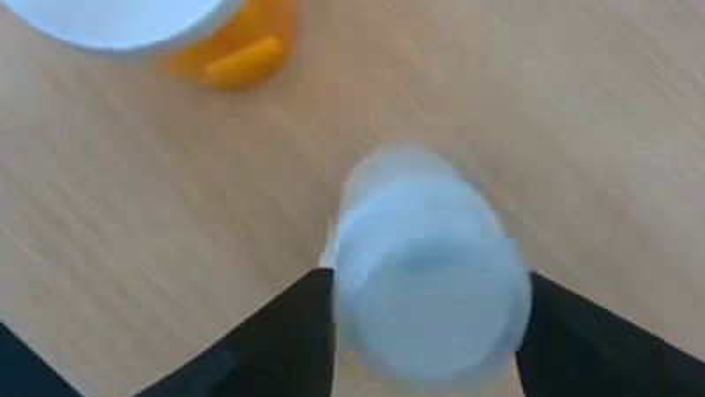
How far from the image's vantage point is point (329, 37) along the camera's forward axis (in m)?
0.15

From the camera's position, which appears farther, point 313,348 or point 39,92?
point 39,92

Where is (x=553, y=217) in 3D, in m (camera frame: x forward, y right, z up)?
(0.149, 0.053, -0.005)

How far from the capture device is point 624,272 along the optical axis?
150mm

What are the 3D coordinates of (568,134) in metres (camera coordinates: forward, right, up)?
(0.148, 0.057, 0.017)

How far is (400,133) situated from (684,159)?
76mm

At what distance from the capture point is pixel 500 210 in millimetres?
150

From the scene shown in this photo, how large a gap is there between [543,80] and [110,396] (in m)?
0.14

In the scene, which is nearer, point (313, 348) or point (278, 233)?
point (313, 348)

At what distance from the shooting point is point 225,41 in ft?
0.43

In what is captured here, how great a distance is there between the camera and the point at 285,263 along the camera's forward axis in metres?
0.15

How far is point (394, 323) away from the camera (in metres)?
0.09

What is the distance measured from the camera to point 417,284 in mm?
86

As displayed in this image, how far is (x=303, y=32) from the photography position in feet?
0.49

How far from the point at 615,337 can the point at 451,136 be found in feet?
0.27

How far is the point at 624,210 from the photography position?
0.15 metres

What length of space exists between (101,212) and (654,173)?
147 millimetres

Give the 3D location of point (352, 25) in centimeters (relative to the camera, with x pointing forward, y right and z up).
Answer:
(14.8, 0.0, 4.5)

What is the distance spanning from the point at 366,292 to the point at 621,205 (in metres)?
0.09
